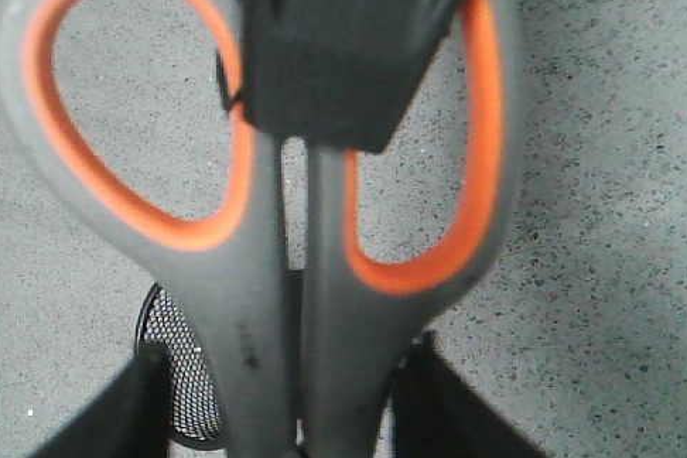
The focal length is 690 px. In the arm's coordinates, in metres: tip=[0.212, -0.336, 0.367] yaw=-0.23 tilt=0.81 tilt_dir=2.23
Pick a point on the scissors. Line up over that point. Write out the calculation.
Scissors: at (259, 310)
Going straight down, the gripper lands at: (284, 393)
Gap right in the picture ≈ 0.010 m (measured parallel to the ground, though from here the point appears left of the landing spot)
Gap up in the picture ≈ 0.014 m
Picture right, in the arm's axes = (cos(yaw), sin(yaw)) = (cos(-0.23), sin(-0.23)) = (0.974, -0.228)
Picture up, in the arm's axes = (-sin(yaw), cos(yaw)) = (0.228, 0.974)
Move = gap right * picture right + gap up * picture up = 0.010 * (0.974, -0.228) + 0.014 * (0.228, 0.974) = (0.013, 0.011) m
Goal = tip + move = (0.212, -0.336) + (0.013, 0.011) = (0.225, -0.325) m
Distance to move = sqrt(0.013^2 + 0.011^2) = 0.017 m
Lined up before the move (within 0.02 m)? 0.017 < 0.02, so yes
